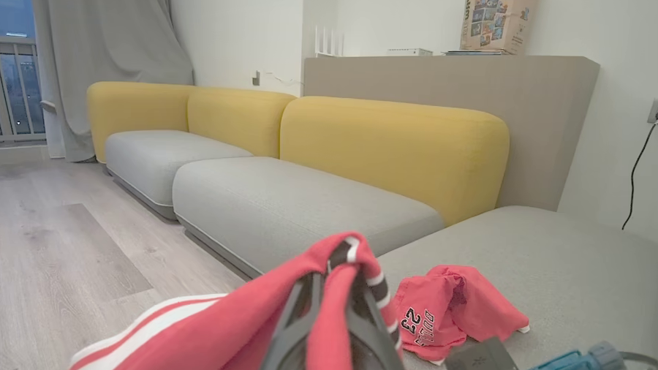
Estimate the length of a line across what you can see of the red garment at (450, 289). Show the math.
Real size ~ 10.9 cm
Endpoints: (441, 265), (467, 336)
Size in pixels = sqrt((467 - 441)**2 + (336 - 265)**2) = 76 px
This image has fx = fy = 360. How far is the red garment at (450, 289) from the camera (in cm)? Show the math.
Depth = focal length * real size / size in pixels = 360 * 10.9 / 76 = 51.6 cm
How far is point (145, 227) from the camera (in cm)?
174.7
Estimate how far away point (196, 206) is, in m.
1.51
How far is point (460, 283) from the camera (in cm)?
51.0
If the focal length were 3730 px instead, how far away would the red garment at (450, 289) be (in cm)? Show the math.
Depth = focal length * real size / size in pixels = 3730 * 10.9 / 76 = 535.0 cm
